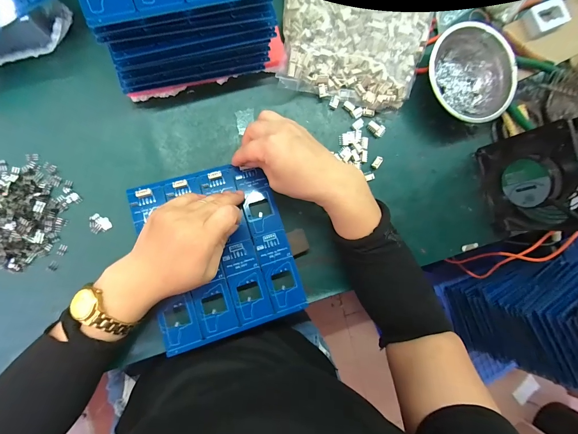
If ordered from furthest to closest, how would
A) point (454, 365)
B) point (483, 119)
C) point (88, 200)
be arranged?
point (483, 119) → point (88, 200) → point (454, 365)

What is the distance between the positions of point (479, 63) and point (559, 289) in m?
0.463

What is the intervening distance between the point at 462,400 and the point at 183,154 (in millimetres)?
376

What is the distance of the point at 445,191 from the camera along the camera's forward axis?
0.391 meters

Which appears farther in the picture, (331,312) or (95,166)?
(331,312)

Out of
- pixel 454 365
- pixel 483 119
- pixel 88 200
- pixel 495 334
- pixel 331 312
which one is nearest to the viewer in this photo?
pixel 454 365

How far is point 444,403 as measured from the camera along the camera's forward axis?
0.795ft

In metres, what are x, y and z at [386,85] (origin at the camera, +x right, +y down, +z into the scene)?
(0.125, -0.168, 0.353)

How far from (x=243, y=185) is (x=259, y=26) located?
0.545 feet

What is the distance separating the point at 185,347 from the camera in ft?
0.965

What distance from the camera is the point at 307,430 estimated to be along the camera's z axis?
194mm

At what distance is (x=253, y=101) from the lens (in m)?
0.347

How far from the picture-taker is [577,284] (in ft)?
1.719

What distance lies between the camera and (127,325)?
254 mm

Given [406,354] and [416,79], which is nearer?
[406,354]

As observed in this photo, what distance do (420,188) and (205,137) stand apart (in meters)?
0.297

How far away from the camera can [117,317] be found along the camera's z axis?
0.808 feet

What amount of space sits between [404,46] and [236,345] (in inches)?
16.95

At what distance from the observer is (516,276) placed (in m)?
0.623

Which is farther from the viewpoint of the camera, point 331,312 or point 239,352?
point 331,312

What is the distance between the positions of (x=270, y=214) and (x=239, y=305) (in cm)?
10.9

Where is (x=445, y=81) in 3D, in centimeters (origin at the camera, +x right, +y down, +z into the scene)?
(22.0, -19.1, 38.8)

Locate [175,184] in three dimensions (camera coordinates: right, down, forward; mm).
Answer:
(-130, -37, 317)
